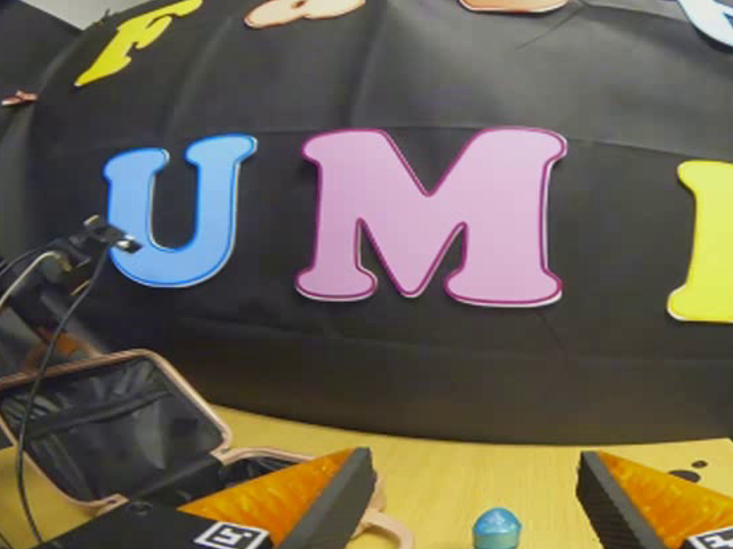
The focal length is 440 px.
**Question:** Say which is more distant from the camera: the surface at (361, 196) or the surface at (480, 504).
**Answer:** the surface at (361, 196)

**Question:** Between the surface at (260, 124) and the surface at (337, 286), how far is it?
**Answer:** approx. 33.4 cm

**Question:** What's the depth of the surface at (323, 285) in this frame?
**Answer:** approx. 65.1 cm

**Question:** Camera-to-surface at (337, 286) range?
**Answer:** approx. 64.5 cm

**Question:** camera to the surface at (260, 124) distance pls
**Answer:** approx. 65.2 cm

**Question:** What's the depth to the surface at (460, 315)?
**Answer:** approx. 59.5 cm

**Question:** Looking at this photo, what's the depth of the surface at (422, 64)?
**Answer:** approx. 60.7 cm

**Question:** dist the surface at (422, 64) to the surface at (323, 285)?
**Answer:** approx. 43.2 cm

